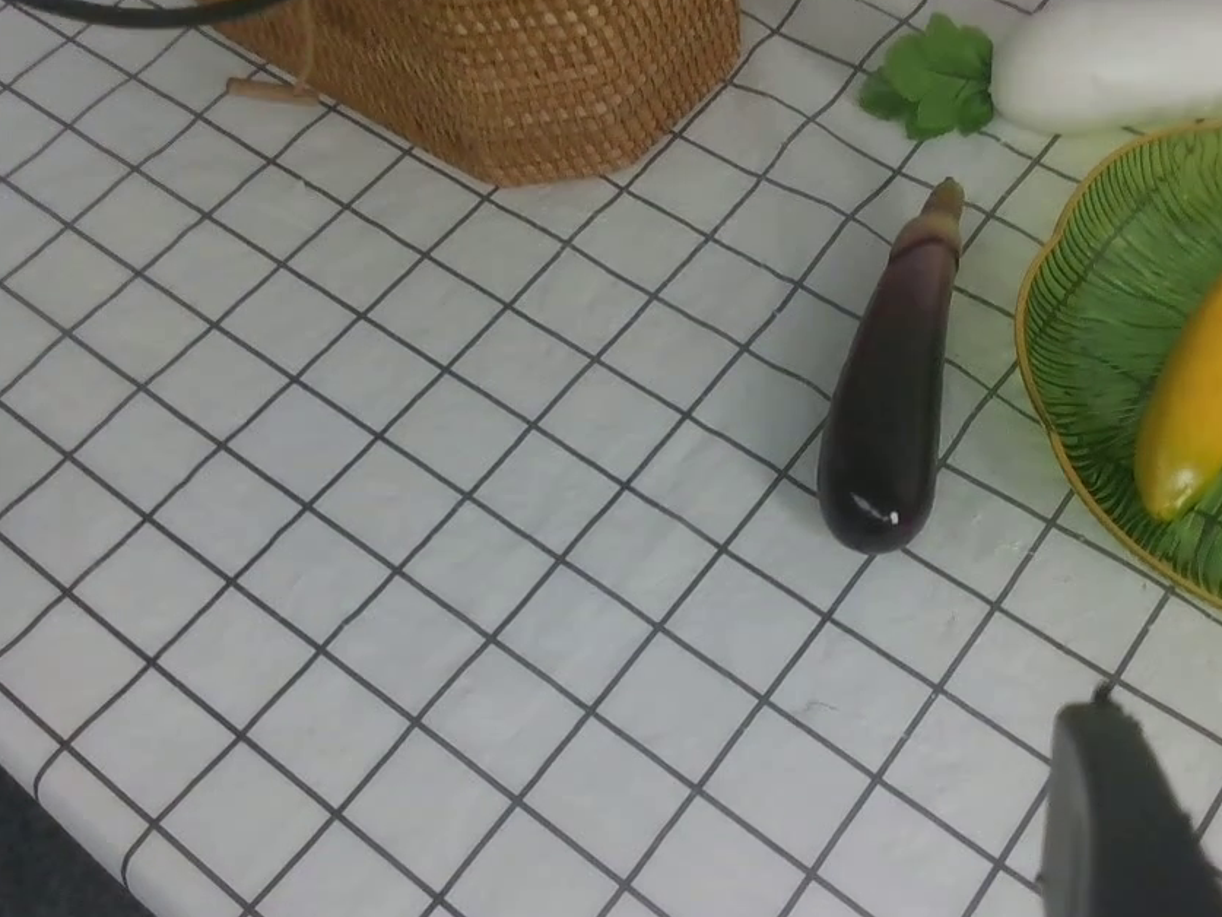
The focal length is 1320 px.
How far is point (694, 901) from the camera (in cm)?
43.8
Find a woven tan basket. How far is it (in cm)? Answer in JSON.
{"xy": [524, 45], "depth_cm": 52.5}
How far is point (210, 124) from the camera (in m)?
0.636
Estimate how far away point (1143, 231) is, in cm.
55.9
